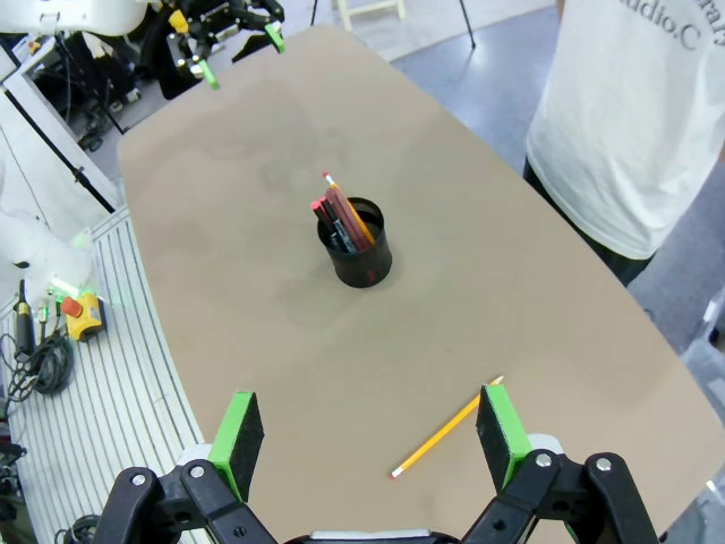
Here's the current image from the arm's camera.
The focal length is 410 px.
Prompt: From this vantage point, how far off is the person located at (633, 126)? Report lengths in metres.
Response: ~0.463 metres

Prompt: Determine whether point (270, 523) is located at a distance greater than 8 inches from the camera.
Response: Yep

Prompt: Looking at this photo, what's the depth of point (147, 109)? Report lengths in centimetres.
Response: ~238.8 centimetres

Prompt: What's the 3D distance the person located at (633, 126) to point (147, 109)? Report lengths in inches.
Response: ~112.2 inches

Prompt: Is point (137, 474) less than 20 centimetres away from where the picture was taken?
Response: Yep

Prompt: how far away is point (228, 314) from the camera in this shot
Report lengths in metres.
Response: ~0.580 metres

